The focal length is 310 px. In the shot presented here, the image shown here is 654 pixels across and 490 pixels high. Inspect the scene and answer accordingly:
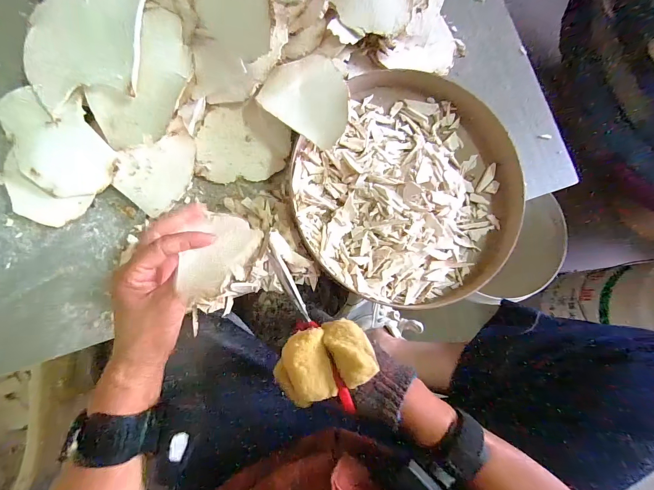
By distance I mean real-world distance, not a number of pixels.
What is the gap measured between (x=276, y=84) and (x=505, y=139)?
31.1 cm

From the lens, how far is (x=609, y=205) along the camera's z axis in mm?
762

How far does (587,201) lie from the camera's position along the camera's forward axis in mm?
829

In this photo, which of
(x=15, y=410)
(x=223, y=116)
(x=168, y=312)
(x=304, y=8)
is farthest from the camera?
(x=15, y=410)

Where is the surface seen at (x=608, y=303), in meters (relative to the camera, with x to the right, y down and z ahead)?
(0.655, 0.137, 0.710)

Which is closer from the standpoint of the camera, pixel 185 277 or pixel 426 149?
pixel 185 277

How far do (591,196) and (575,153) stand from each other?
4.95 inches

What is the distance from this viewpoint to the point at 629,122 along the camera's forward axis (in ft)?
2.144

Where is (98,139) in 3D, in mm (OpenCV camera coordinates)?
(-276, -127, 368)

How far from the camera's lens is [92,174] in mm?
370

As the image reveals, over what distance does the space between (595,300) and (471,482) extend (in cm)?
70.4

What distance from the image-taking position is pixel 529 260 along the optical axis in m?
0.681

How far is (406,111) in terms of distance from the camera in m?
0.428

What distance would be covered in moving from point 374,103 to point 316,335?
0.323 metres

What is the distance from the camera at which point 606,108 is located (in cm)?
68.5

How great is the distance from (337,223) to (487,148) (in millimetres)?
247

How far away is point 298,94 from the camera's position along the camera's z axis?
37.6 centimetres

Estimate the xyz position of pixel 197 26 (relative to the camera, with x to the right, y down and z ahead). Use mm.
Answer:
(-149, -253, 353)

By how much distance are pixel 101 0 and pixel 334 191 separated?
341 millimetres

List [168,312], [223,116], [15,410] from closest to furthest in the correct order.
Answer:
[168,312] < [223,116] < [15,410]

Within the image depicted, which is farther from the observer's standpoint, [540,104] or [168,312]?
[540,104]

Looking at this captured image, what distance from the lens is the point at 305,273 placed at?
0.387m
